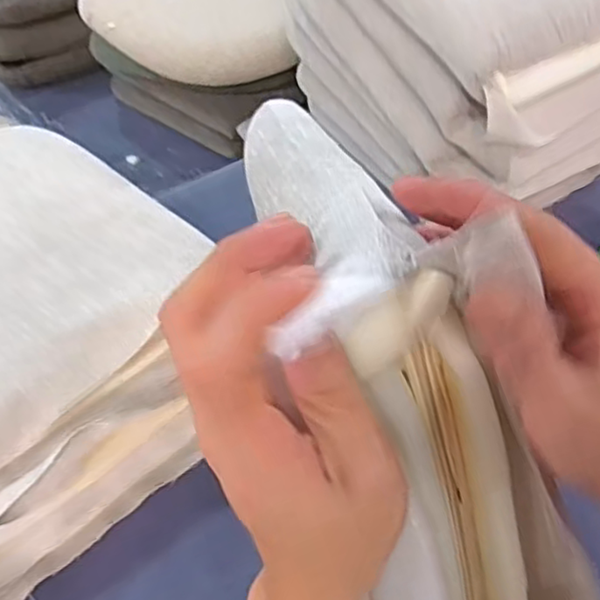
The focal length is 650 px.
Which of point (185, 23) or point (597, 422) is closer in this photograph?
point (597, 422)

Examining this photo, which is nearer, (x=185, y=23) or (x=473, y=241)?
(x=473, y=241)

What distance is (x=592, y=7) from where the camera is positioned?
69.0 centimetres

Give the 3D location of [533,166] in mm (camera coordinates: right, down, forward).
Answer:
(273, -153, 739)

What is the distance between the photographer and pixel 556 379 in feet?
0.703

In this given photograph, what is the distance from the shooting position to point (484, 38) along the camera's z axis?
647 millimetres

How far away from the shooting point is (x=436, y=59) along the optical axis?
690 millimetres

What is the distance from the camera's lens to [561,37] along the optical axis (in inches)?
26.83

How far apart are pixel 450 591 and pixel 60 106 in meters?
1.442

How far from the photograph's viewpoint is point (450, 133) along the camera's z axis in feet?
2.362

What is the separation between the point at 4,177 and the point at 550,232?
759mm

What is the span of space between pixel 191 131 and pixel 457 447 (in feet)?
4.074

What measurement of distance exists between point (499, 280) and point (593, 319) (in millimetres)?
44

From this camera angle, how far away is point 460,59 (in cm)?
66.1

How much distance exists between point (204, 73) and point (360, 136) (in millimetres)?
344

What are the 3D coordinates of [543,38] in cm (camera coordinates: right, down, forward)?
(25.7, -26.8, 67.7)

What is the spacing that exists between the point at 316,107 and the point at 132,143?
482 millimetres

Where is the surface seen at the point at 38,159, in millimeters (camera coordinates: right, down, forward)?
(-296, -157, 870)

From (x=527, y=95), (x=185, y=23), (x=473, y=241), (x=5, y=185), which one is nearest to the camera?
(x=473, y=241)

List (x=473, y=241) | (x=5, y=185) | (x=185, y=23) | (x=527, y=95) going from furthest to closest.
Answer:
(x=185, y=23) > (x=5, y=185) > (x=527, y=95) > (x=473, y=241)

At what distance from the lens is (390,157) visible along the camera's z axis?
921mm

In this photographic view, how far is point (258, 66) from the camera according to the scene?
119.7 centimetres
